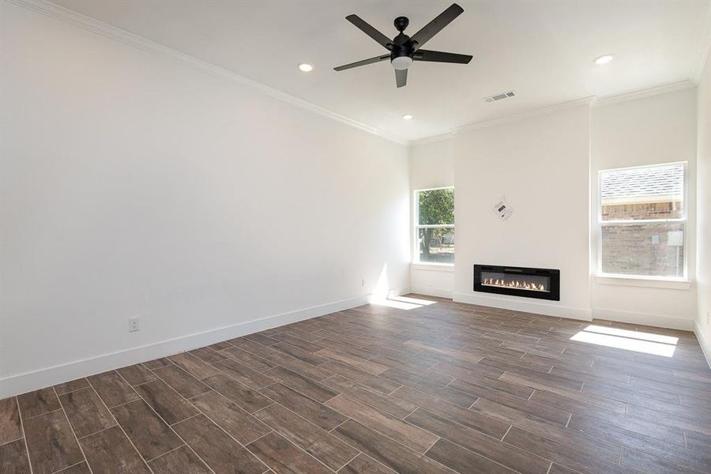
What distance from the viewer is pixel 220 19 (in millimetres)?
2803

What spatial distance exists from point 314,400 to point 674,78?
517cm

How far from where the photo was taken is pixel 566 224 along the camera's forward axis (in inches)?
185

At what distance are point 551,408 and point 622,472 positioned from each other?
1.97 feet

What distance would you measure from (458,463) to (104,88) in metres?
3.76

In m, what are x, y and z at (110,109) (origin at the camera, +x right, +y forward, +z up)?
(-2.09, 2.92, 1.09)

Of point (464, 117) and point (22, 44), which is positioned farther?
point (464, 117)

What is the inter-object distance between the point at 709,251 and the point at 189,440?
4383mm

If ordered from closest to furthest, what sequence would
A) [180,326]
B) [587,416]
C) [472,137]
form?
[587,416] < [180,326] < [472,137]

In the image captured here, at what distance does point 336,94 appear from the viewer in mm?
4301

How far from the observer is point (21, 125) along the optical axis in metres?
2.51

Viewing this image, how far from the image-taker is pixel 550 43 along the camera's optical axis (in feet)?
10.3

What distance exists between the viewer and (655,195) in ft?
14.1

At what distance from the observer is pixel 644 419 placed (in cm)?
215

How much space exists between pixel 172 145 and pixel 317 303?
104 inches

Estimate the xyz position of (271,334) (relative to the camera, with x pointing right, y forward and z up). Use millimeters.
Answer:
(-962, 3918, -1115)

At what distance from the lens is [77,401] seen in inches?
93.9

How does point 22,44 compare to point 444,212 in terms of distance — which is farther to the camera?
point 444,212

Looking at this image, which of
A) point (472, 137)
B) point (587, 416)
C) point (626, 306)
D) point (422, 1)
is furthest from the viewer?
point (472, 137)

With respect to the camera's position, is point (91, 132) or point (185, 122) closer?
point (91, 132)

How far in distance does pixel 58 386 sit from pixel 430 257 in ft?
17.7

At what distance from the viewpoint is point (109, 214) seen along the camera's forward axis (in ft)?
9.53

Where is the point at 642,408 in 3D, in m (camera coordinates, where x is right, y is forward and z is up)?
(1.91, 2.28, -1.14)
